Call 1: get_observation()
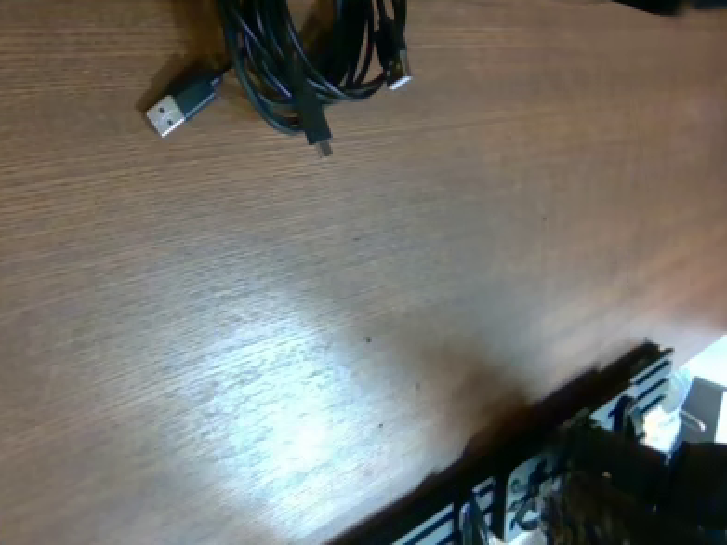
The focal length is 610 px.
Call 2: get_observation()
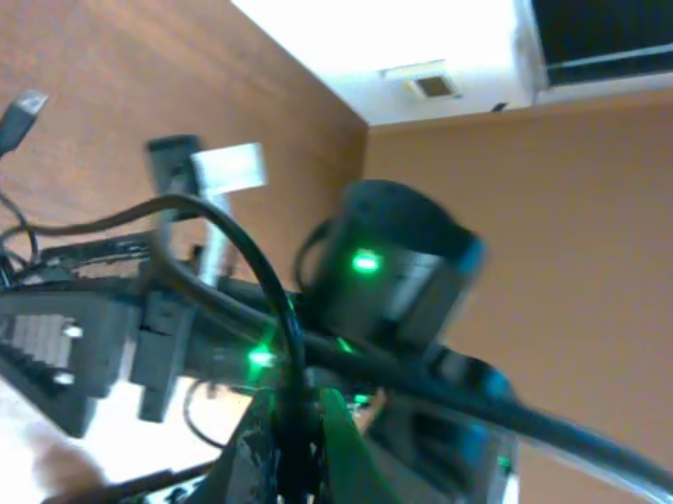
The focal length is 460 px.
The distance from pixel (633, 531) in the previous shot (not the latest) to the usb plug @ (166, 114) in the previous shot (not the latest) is 22.0 cm.
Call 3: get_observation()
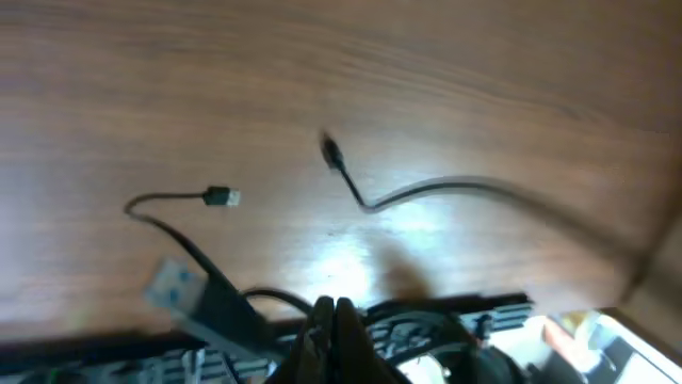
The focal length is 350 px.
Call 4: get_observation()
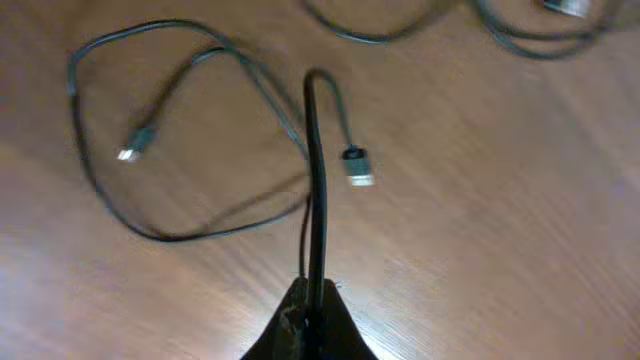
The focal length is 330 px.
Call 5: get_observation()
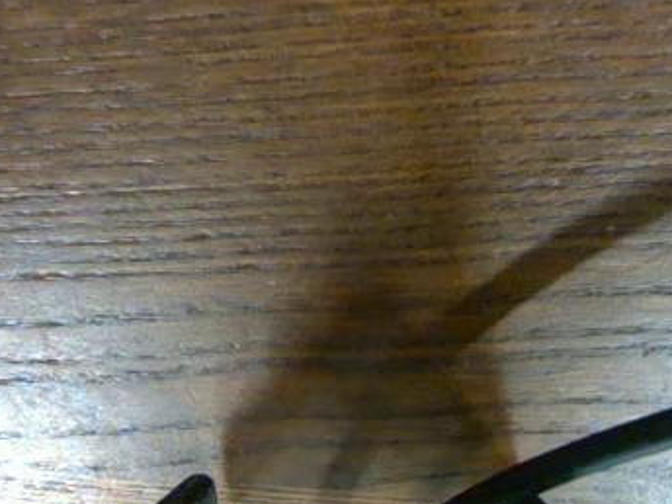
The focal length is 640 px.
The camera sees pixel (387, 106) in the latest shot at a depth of 7.7 cm.
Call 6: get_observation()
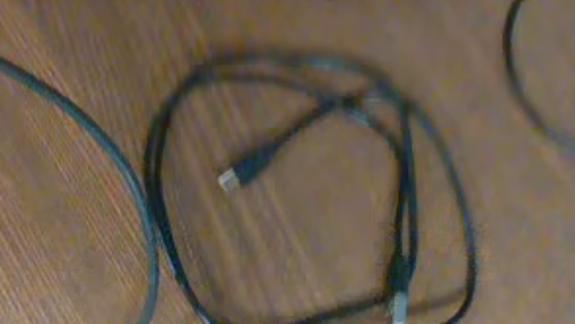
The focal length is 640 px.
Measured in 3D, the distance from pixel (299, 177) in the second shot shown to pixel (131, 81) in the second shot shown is 38.6 cm.
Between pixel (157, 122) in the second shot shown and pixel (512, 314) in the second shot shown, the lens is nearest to pixel (157, 122) in the second shot shown.
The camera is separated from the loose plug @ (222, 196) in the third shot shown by 36.1 cm.
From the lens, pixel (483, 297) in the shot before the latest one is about 8.3 cm away.
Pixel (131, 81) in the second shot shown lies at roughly 56.0 cm from the camera.
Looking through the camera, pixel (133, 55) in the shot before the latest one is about 7.9 cm away.
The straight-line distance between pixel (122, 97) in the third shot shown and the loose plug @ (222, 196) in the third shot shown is 12.6 cm.
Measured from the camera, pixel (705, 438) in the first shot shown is 251.4 cm away.
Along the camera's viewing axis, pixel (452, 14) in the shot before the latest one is 7.2 cm out.
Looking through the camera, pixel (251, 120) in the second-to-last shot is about 8.0 cm away.
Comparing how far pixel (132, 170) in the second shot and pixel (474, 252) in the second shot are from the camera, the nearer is pixel (474, 252) in the second shot.
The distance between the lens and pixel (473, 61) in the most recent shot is 32.9 cm.
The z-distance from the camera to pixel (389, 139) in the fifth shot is 7.8 cm.
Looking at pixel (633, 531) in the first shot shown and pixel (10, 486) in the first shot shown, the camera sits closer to pixel (633, 531) in the first shot shown.
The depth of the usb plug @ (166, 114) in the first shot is 24.1 cm.
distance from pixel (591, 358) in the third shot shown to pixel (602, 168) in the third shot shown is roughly 223.4 cm
